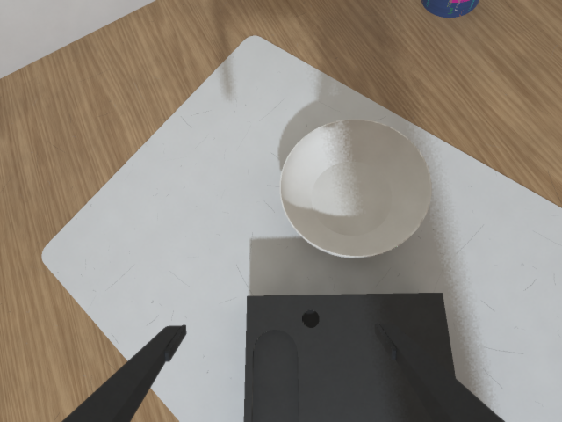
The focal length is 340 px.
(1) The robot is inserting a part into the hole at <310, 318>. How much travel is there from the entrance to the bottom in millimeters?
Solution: 9
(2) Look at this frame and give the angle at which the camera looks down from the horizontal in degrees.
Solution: 70
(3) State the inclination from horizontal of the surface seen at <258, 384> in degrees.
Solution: 0
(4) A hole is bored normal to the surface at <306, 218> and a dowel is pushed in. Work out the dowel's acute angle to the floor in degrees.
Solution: 53
